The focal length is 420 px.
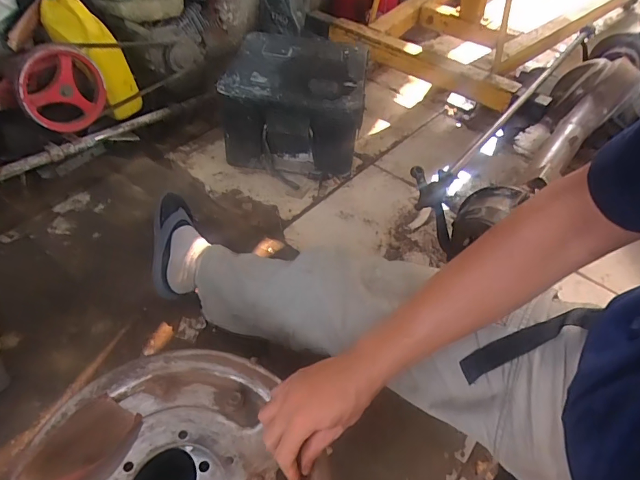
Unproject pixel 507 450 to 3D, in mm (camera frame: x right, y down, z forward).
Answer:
(173, 194, 391)

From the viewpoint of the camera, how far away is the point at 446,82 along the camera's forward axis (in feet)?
4.403

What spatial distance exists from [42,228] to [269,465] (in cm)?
81.3

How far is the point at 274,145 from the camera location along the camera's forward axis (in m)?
1.145

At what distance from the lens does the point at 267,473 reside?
1.454 ft

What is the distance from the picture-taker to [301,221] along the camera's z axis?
1066mm

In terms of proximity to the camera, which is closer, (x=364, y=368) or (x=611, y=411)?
(x=611, y=411)

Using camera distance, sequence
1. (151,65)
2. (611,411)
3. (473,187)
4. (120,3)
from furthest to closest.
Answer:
(473,187), (151,65), (120,3), (611,411)

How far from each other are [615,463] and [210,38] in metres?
1.237

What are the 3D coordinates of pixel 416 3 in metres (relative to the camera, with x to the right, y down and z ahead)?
(0.354, -0.863, 1.550)

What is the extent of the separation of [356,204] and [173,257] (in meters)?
0.501

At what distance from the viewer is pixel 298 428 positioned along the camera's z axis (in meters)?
0.402

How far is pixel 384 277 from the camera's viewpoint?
557 mm

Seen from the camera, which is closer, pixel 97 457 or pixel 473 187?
pixel 97 457

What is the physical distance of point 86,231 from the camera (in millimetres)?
970

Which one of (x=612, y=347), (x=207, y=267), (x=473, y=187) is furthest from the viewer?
(x=473, y=187)

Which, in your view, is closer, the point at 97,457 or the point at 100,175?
the point at 97,457

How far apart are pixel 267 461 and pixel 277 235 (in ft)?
2.108

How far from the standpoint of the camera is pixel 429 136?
138.3cm

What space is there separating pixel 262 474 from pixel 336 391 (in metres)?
0.129

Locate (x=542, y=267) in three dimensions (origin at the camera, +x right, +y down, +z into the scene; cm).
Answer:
(18.6, 2.3, 35.5)

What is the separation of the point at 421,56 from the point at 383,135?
28.8 centimetres

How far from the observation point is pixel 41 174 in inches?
41.17
